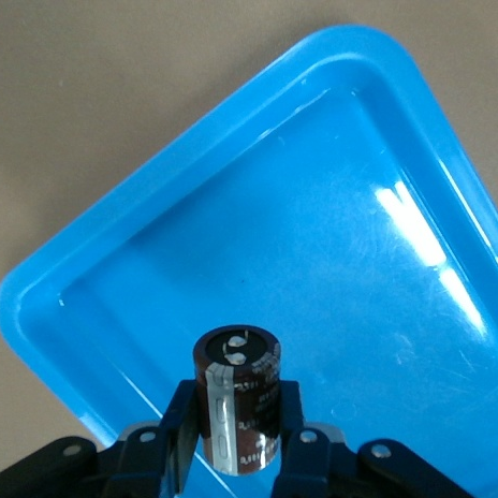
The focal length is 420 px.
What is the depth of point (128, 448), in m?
0.11
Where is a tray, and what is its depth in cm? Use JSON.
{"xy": [368, 54], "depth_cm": 17.8}
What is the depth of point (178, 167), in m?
0.20
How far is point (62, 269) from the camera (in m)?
0.23
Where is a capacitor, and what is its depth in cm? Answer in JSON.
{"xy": [237, 398], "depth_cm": 13.0}
